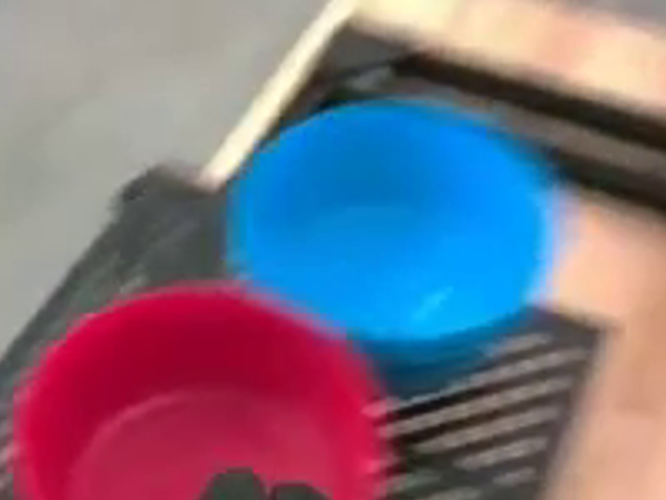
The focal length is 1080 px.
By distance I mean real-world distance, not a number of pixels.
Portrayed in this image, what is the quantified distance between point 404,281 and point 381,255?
18 millimetres

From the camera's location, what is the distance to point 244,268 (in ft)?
1.330

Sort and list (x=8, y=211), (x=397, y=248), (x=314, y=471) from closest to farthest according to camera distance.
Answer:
(x=314, y=471) → (x=397, y=248) → (x=8, y=211)

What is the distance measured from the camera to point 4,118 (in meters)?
2.014

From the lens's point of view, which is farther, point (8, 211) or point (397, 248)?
point (8, 211)

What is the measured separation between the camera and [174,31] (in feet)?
7.275

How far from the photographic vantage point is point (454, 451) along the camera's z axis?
518 millimetres

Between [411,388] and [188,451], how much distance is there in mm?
91

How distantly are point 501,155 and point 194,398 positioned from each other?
0.512ft

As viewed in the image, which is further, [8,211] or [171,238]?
[8,211]

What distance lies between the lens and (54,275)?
5.730 feet

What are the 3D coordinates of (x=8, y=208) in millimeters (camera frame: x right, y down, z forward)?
(-573, -74, 1850)

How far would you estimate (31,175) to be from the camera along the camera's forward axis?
190.7 cm

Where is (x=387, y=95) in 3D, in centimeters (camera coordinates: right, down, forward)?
(3.4, -10.3, 75.4)

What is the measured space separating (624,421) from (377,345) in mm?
256

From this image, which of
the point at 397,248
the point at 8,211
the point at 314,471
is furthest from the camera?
the point at 8,211

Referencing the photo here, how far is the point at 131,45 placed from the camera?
7.171 ft

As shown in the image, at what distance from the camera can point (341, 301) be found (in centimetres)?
43.2

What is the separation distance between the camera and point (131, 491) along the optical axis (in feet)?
1.248

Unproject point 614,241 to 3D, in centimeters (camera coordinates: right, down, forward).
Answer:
(16.6, -0.3, 68.5)

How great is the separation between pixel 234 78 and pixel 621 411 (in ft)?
5.295

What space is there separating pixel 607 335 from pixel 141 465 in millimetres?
285
